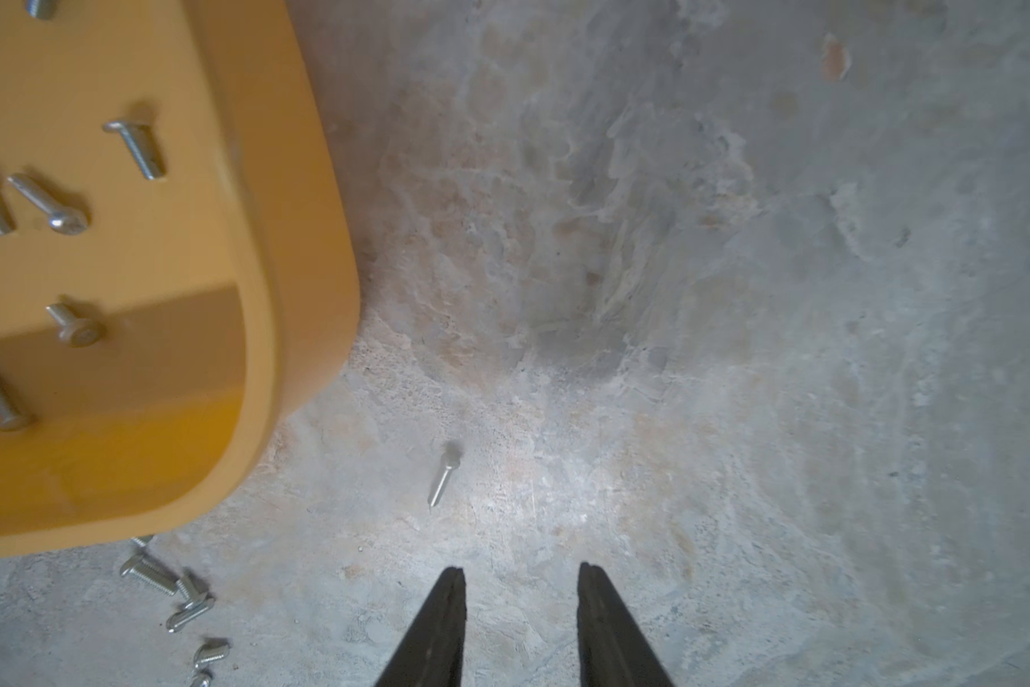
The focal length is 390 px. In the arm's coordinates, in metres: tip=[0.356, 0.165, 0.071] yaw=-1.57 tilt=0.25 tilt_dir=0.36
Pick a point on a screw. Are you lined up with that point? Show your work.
Screw: at (135, 132)
Where the gripper would land: (537, 465)
Gap right in the picture ~ -0.132 m
Gap up in the picture ~ 0.111 m
Picture right, in the arm's axes = (cos(yaw), sin(yaw)) = (cos(-1.57), sin(-1.57)) = (0.001, -1.000)
Picture up, in the arm's axes = (-sin(yaw), cos(yaw)) = (1.000, 0.001)
Move = gap right * picture right + gap up * picture up = -0.132 * (0.001, -1.000) + 0.111 * (1.000, 0.001) = (0.111, 0.132) m
Target = tip + move = (0.356, 0.165) + (0.111, 0.132) = (0.467, 0.297) m
Distance to move = sqrt(0.111**2 + 0.132**2) = 0.172 m
Lined up (within 0.02 m)? 0.172 >= 0.02, so no
